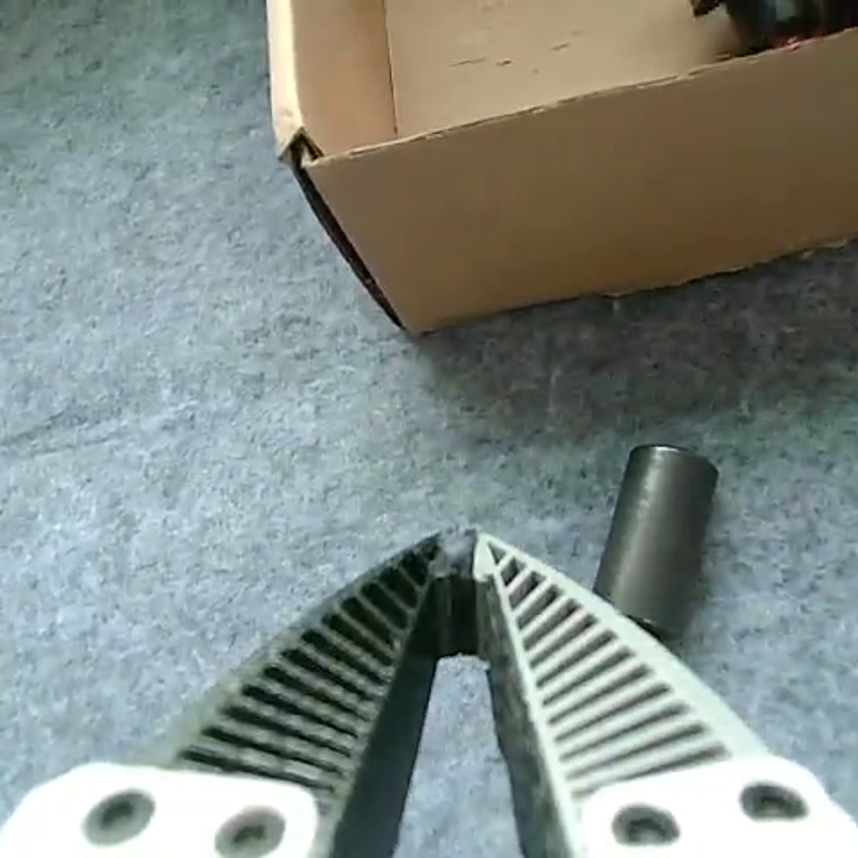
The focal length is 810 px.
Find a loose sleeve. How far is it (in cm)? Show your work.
Location: (658, 531)
Opposite edges: (611, 528), (702, 554)
Apparent size = √((702 − 611)² + (554 − 528)²) = 95 px
True size ≈ 1.7 cm
Distance from the camera = focal length × true size / apparent size = 810 × 1.7 / 95 = 14.5 cm
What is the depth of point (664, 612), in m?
0.14
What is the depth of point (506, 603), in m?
0.10
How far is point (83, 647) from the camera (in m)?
0.16
